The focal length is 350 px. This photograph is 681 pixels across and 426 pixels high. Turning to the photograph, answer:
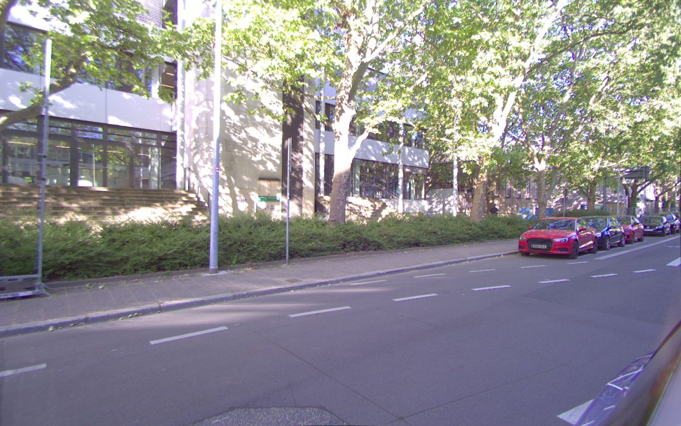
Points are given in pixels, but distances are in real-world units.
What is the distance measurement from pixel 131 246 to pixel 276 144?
1158 cm

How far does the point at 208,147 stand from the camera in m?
16.5

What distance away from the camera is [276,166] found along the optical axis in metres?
18.3

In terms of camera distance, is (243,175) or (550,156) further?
(550,156)

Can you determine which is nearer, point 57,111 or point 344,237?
point 344,237

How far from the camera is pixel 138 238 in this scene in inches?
308

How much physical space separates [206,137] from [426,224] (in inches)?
425

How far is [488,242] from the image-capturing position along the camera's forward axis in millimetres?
15933

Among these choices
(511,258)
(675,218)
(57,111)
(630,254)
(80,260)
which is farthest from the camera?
(675,218)

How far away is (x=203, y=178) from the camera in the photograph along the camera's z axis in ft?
54.2

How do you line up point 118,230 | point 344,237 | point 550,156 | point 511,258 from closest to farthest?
1. point 118,230
2. point 344,237
3. point 511,258
4. point 550,156

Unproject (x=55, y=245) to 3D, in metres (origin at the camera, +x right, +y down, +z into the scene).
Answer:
(-5.22, 0.65, 6.55)

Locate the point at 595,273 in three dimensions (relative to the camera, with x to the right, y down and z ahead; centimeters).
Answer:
(647, 155, 879)

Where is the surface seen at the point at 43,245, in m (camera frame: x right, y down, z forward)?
(-5.44, 0.66, 6.55)

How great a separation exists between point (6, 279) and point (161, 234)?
10.1 ft

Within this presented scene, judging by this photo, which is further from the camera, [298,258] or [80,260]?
[298,258]

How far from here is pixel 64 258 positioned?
6425 millimetres

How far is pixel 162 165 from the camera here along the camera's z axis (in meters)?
21.3

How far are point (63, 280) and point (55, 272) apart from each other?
0.28m

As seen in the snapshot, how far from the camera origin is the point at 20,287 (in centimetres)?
558

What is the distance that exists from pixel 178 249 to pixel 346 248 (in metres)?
4.85

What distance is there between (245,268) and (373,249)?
4689 millimetres

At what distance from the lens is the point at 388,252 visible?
461 inches
